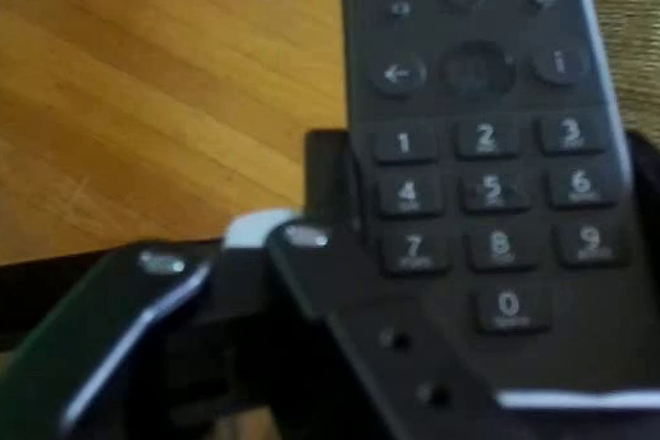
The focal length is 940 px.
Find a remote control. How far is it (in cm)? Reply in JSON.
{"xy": [499, 224], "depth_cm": 14.8}
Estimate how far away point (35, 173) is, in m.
1.097
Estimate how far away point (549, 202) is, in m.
0.149
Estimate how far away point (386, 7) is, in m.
0.173
